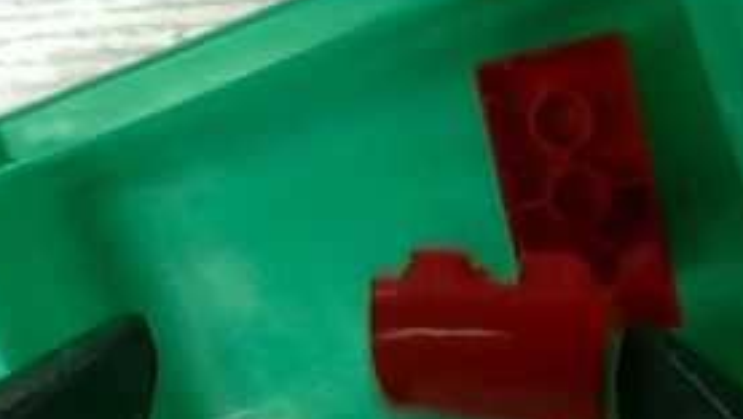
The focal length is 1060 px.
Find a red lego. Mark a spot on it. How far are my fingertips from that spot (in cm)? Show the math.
Where the fingertips would meet: pixel (380, 346), depth ≈ 14.9 cm
Red lego: pixel (561, 111), depth ≈ 21.1 cm
Ahead = object depth - fingertip depth = 21.1 - 14.9 = 6.2 cm
Right of the fingertips ≈ 3.4 cm
Down from the fingertips ≈ -3.9 cm
Straight-line distance = √(ahead² + right² + down²) = √(6.2² + 3.4² + (-3.9)²) = 8.1 cm
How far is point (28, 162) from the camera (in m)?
0.173
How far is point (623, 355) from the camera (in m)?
0.155
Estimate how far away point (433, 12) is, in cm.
16.7
